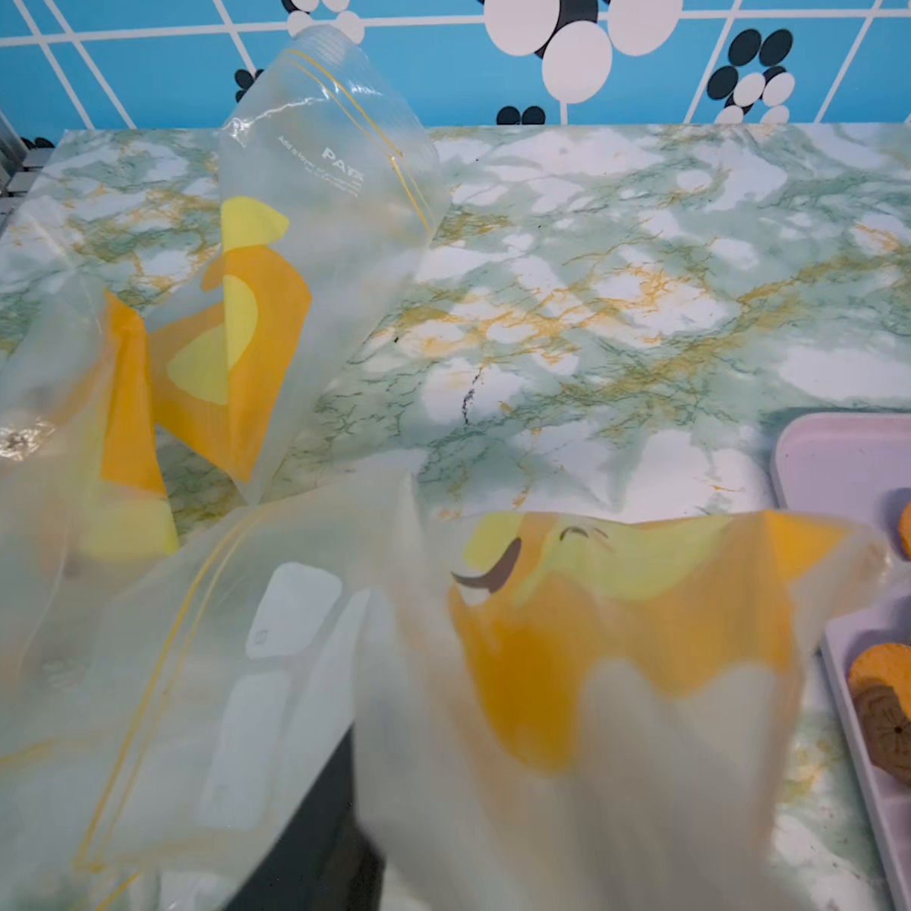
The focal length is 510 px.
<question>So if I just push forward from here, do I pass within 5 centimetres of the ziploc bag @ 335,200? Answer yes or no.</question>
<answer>No.</answer>
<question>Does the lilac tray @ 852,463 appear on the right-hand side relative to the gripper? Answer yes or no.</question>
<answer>Yes.</answer>
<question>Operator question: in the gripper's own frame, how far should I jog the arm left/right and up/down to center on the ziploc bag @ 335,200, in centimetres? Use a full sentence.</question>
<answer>To line the gripper up with the ziploc bag @ 335,200 in its own frame, it should move 7.5 centimetres left and 6.7 centimetres up.</answer>
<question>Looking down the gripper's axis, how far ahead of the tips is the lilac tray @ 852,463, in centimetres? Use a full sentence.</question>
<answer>The gripper's remaining advance to be level with the lilac tray @ 852,463 is 17.6 centimetres.</answer>
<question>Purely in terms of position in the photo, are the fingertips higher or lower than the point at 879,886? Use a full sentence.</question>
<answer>In the photo, the fingertips appear higher than the point at 879,886.</answer>
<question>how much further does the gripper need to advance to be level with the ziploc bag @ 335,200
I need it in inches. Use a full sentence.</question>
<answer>The axial distance from the jaws to the ziploc bag @ 335,200 is 8.9 inches.</answer>
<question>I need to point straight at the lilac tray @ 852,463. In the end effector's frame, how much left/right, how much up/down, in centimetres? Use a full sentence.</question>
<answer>To line the gripper up with the lilac tray @ 852,463 in its own frame, it should move 20.1 centimetres right and 5.3 centimetres down.</answer>
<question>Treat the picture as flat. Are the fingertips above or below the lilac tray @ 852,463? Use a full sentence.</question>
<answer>The fingertips appear below the lilac tray @ 852,463 in the picture.</answer>
